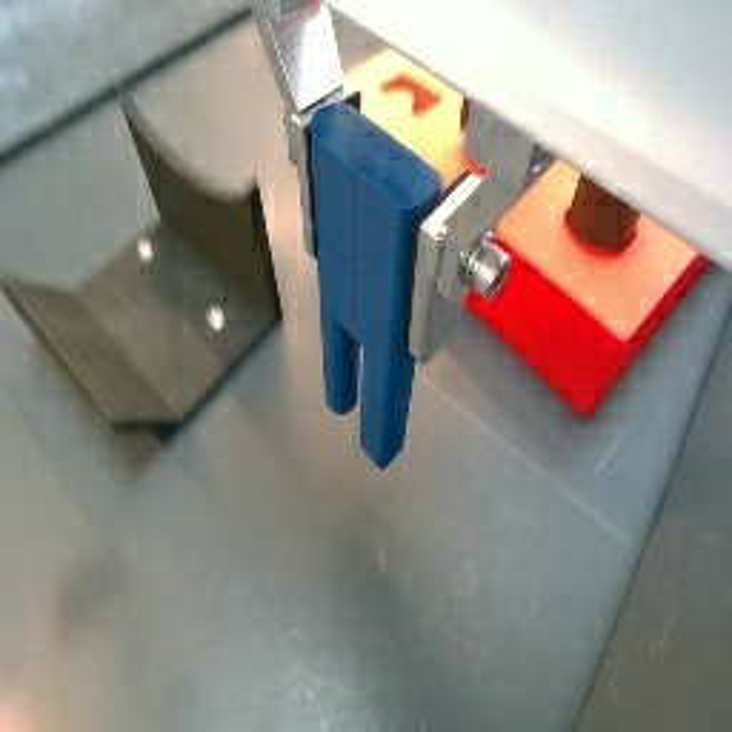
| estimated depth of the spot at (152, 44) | 439 millimeters. |
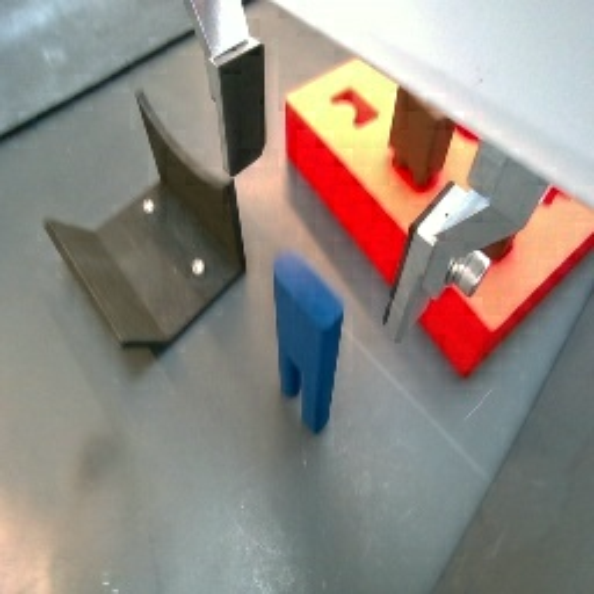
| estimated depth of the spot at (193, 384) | 261 millimeters. |
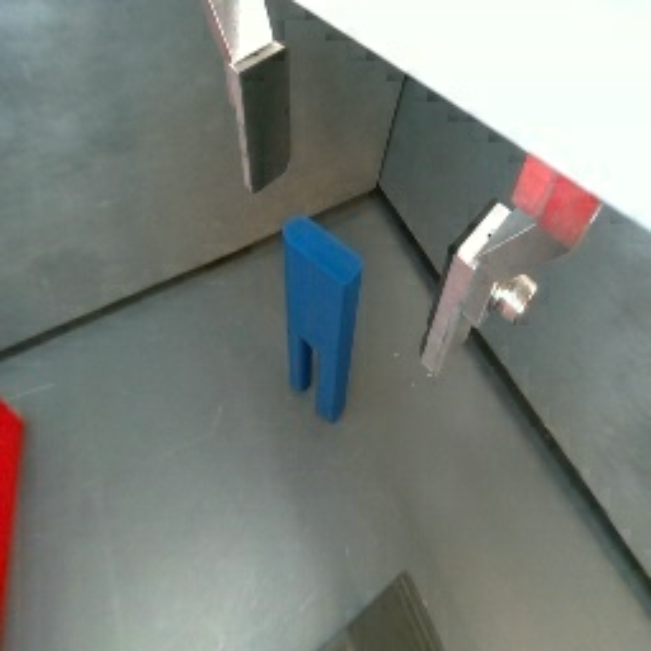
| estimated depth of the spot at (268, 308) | 290 millimeters. |
